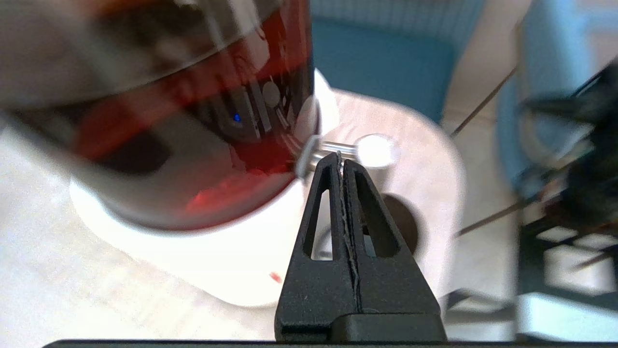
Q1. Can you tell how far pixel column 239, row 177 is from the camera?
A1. Pixel column 239, row 177 sits about 201 mm away.

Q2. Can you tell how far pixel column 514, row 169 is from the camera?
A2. Pixel column 514, row 169 sits about 856 mm away.

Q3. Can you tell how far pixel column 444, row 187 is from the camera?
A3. Pixel column 444, row 187 sits about 488 mm away.

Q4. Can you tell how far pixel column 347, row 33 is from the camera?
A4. Pixel column 347, row 33 sits about 1174 mm away.

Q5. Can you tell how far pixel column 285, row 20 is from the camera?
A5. Pixel column 285, row 20 sits about 161 mm away.

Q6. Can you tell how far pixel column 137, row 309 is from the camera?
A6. Pixel column 137, row 309 sits about 422 mm away.

